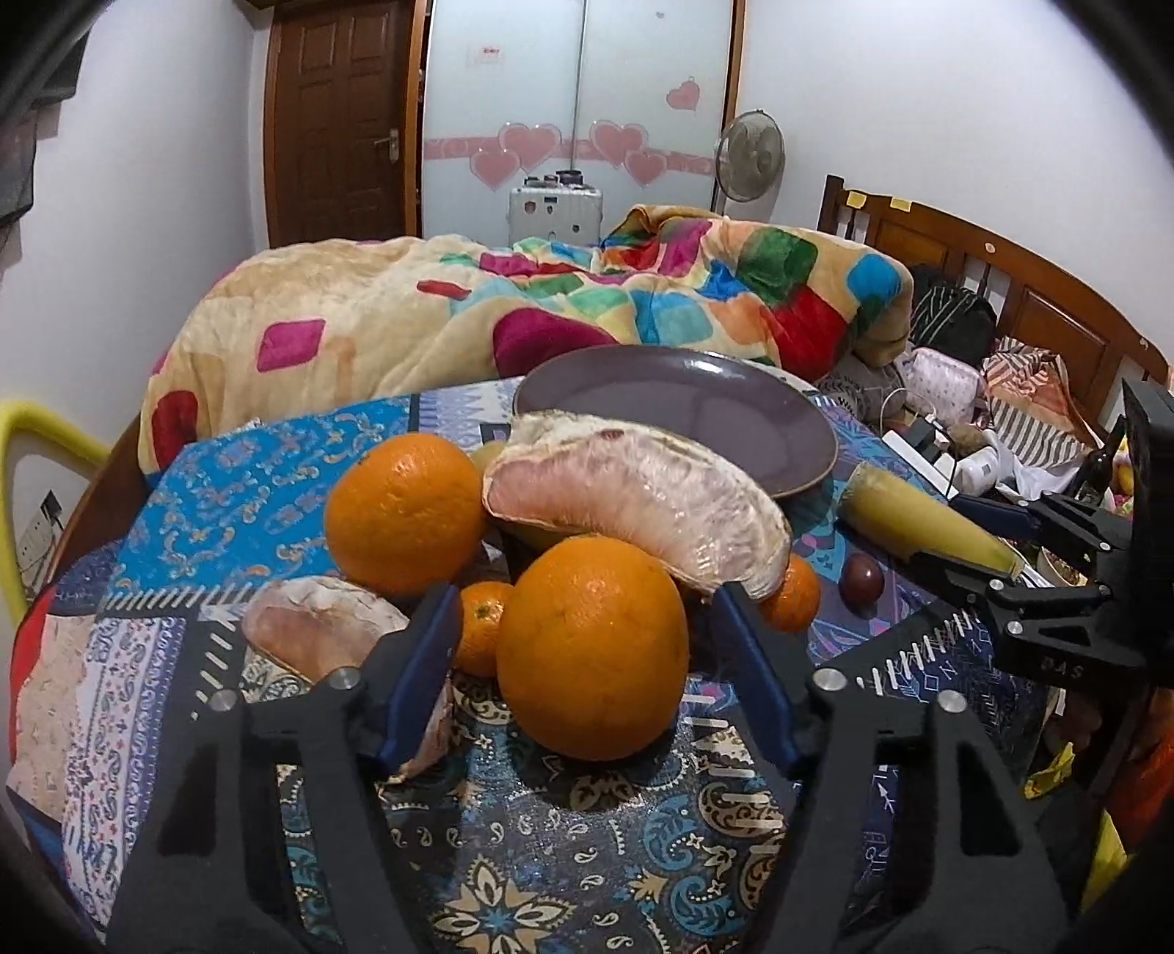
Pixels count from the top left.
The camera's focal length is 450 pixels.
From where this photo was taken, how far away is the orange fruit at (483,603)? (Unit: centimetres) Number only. 13.6
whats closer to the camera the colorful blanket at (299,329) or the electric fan colorful blanket
